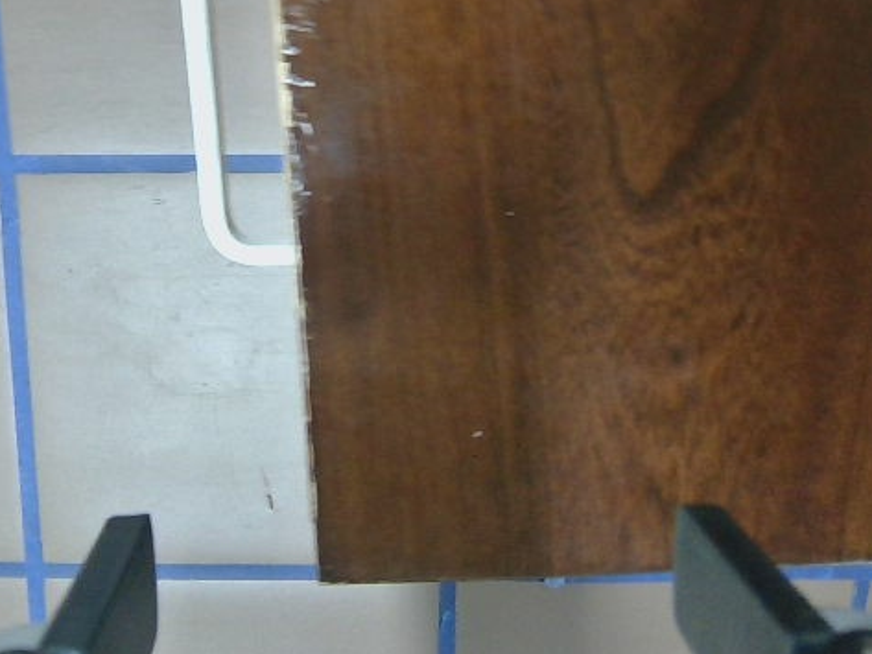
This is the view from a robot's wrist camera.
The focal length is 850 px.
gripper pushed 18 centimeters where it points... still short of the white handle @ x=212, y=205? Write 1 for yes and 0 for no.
0
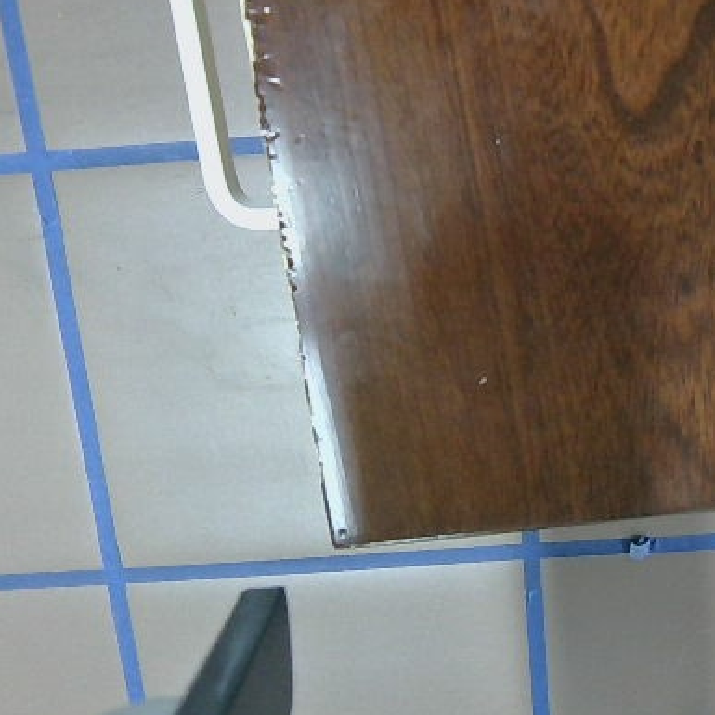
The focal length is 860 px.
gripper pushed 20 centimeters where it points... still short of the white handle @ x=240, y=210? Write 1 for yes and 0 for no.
0
